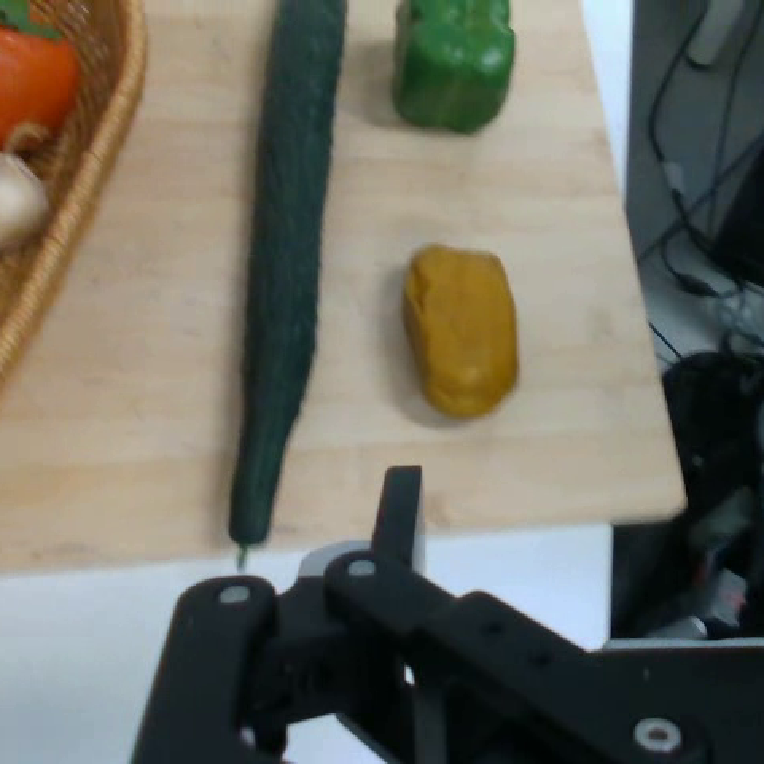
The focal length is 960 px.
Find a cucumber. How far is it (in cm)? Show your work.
Pixel: (287, 257)
Endpoints: (249, 276), (317, 283)
Size in the image = √((317 − 249)² + (283 − 276)²) = 68 px
True size ≈ 3.3 cm
Depth = focal length × true size ÷ size in the image = 960 × 3.3 ÷ 68 = 46.6 cm
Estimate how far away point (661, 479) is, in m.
0.506
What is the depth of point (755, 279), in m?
1.331
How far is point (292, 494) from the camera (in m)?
0.463
